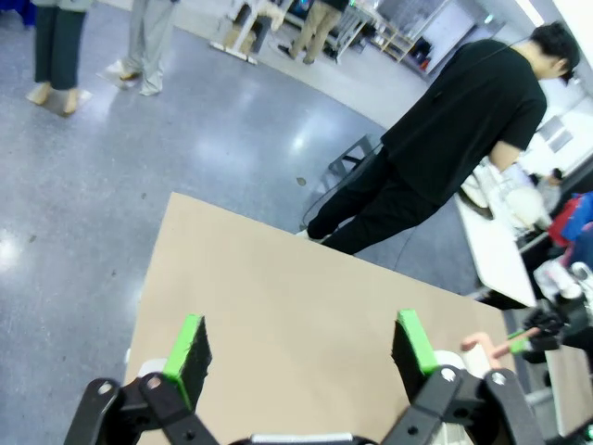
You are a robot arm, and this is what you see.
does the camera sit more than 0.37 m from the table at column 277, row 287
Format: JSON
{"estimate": true}
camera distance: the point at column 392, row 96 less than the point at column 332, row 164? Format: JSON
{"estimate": false}
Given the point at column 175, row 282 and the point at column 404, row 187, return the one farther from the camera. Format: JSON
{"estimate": "point at column 404, row 187"}
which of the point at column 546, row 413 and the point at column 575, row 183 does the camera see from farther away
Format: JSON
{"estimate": "point at column 575, row 183"}
